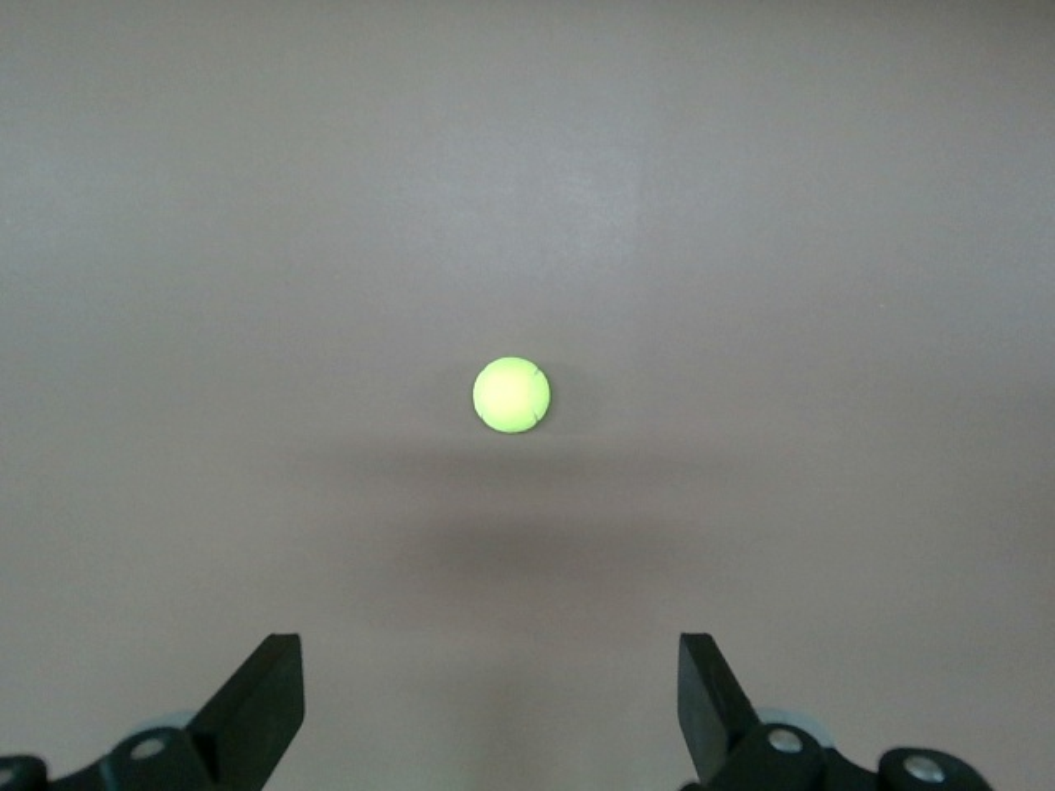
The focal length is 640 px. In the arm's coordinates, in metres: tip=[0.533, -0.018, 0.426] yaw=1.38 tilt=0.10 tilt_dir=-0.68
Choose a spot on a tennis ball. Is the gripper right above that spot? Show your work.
Tennis ball: pixel (511, 391)
Spot straight below the gripper: (542, 393)
Gap right in the image: about -0.026 m
Gap up in the image: about 0.003 m
Image right, in the arm's axes = (cos(yaw), sin(yaw)) = (cos(1.38), sin(1.38)) = (0.190, 0.982)
Image up, in the arm's axes = (-sin(yaw), cos(yaw)) = (-0.982, 0.190)
Move = gap right * image right + gap up * image up = -0.026 * (0.190, 0.982) + 0.003 * (-0.982, 0.190) = (-0.008, -0.025) m
New position = tip + move = (0.533, -0.018) + (-0.008, -0.025) = (0.525, -0.043) m
Distance to move = sqrt((-0.008)^2 + (-0.025)^2) = 0.026 m
Lined up (within 0.02 m)? 0.026 >= 0.02, so no
